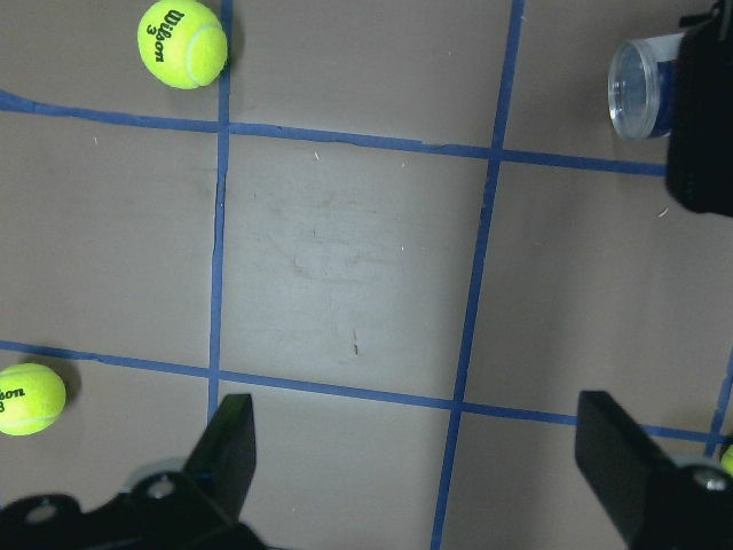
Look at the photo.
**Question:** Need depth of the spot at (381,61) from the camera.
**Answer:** 449 millimetres

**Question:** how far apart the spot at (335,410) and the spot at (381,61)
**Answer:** 325 millimetres

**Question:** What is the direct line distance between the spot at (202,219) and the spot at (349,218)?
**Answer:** 137 millimetres

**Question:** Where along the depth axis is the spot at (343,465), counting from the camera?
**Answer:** 538 millimetres

